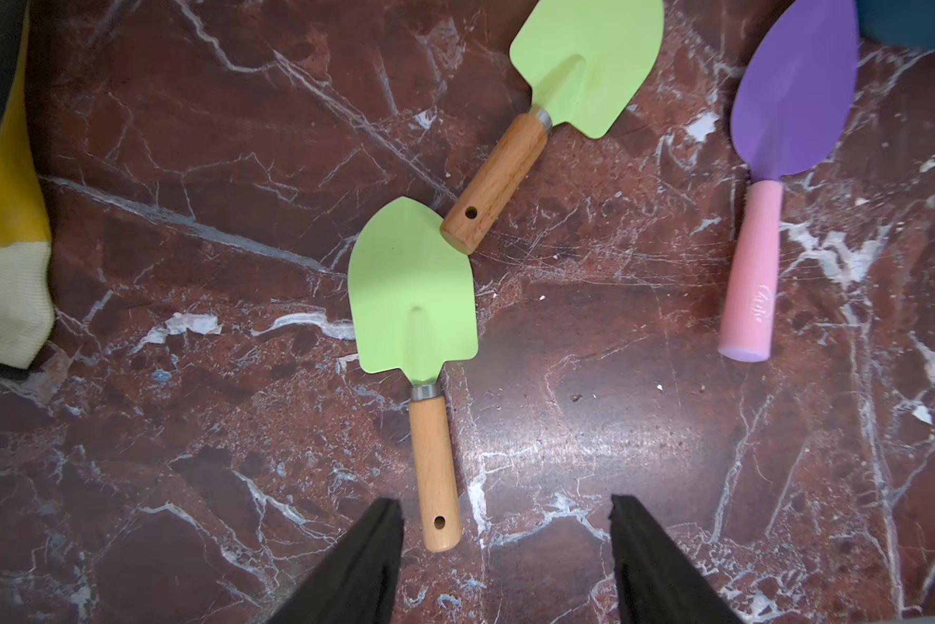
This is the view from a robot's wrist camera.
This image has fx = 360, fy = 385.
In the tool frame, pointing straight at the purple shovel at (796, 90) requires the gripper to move up.
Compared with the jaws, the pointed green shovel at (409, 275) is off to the left.
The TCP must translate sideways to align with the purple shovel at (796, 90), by 18.0cm to the right.
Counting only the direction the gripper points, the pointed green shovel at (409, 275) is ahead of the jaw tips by 14.3cm.
